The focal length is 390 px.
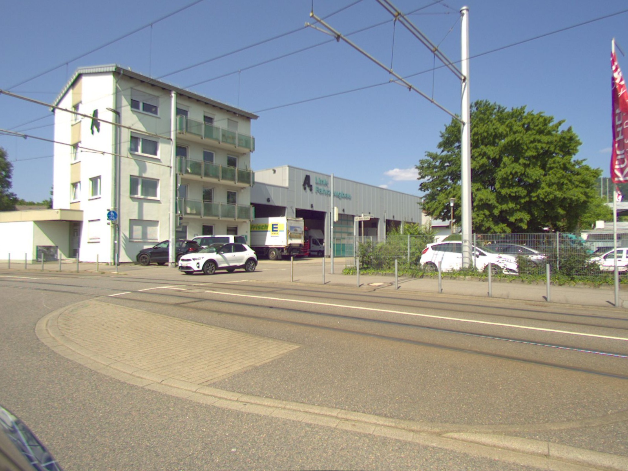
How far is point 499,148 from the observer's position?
2677 cm

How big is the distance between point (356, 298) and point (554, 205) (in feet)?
72.6

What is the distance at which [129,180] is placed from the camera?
25551 millimetres

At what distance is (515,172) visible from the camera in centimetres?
2532

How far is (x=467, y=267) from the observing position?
1373 cm

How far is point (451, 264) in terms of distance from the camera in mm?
15161

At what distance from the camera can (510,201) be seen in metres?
26.1

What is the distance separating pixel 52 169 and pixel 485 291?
107 ft

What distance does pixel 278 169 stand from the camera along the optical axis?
3752cm

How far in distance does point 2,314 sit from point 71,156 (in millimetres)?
24755

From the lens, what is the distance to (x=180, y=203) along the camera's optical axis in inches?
1053

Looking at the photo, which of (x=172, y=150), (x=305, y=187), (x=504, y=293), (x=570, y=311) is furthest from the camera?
(x=305, y=187)

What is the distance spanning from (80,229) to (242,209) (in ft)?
36.3

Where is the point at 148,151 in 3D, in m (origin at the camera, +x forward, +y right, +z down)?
(27.03, -11.25, -5.53)

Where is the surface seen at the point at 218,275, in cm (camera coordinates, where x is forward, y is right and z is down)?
(1936, -466, 191)

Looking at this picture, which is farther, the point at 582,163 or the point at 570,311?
the point at 582,163

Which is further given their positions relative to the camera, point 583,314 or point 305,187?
point 305,187

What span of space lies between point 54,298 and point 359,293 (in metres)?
8.26

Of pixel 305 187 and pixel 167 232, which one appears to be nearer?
pixel 167 232

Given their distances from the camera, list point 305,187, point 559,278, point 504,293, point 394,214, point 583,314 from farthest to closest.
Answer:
point 394,214 → point 305,187 → point 559,278 → point 504,293 → point 583,314

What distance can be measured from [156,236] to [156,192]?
9.49ft

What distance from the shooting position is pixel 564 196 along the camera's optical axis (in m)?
25.5

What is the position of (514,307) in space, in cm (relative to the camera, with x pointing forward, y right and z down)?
(888, 464, 160)
